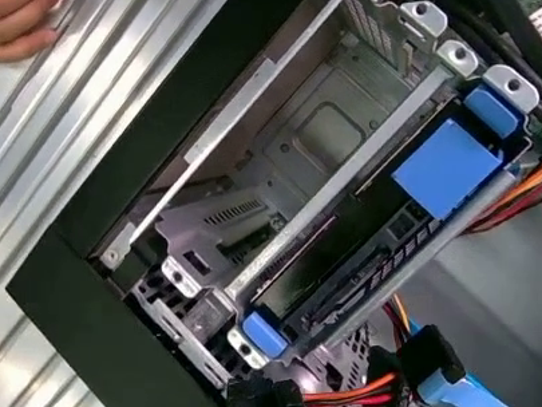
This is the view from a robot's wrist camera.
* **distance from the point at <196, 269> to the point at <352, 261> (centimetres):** 5.9
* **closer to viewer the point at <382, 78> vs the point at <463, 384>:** point at <463, 384>
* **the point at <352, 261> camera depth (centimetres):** 18.5
